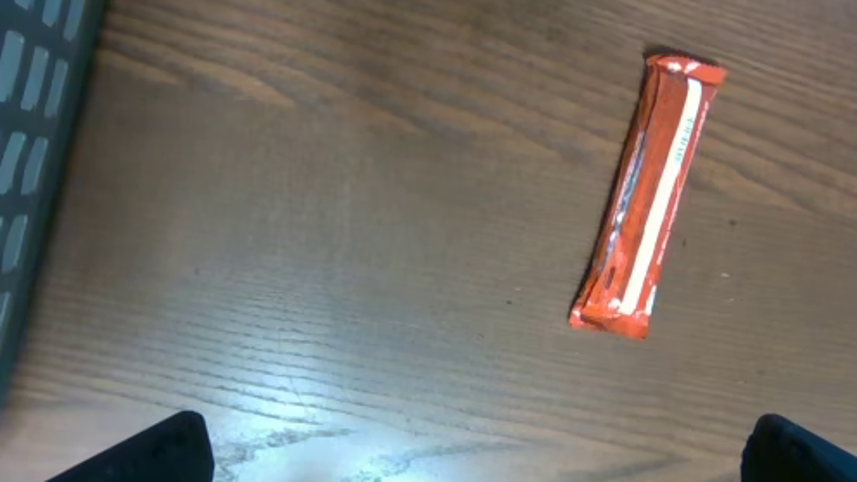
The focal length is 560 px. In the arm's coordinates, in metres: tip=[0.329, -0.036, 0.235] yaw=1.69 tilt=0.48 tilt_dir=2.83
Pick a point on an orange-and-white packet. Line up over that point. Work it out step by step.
Orange-and-white packet: at (614, 304)
Spot straight below the gripper: (381, 292)
Error right in the picture ≈ 0.142 m
Error up in the picture ≈ -0.007 m
Picture right, in the arm's axes = (cos(yaw), sin(yaw)) = (cos(1.69), sin(1.69)) = (-0.119, 0.993)
Picture up, in the arm's axes = (-sin(yaw), cos(yaw)) = (-0.993, -0.119)
Move = error right × picture right + error up × picture up = 0.142 × (-0.119, 0.993) + (-0.007) × (-0.993, -0.119) = (-0.010, 0.142) m
Target = tip + move = (0.329, -0.036) + (-0.010, 0.142) = (0.319, 0.106) m
Length of the move = √((-0.010)² + 0.142²) = 0.142 m
Lined up to begin with (within 0.02 m)? 0.142 ≥ 0.02, so no
